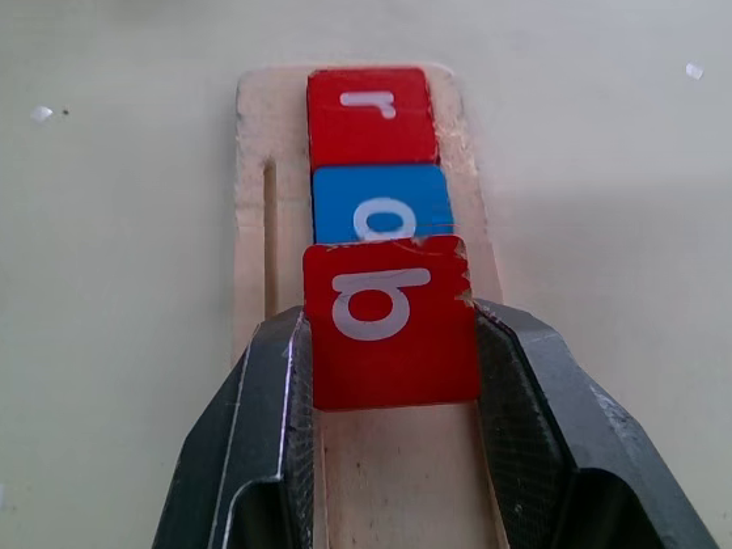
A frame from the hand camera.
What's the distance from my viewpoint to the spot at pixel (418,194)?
123 mm
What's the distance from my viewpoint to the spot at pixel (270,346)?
80 mm
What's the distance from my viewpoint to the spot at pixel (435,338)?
94 mm
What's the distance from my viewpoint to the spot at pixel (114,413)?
107 mm
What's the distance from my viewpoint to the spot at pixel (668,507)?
56 mm
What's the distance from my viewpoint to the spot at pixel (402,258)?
100 mm
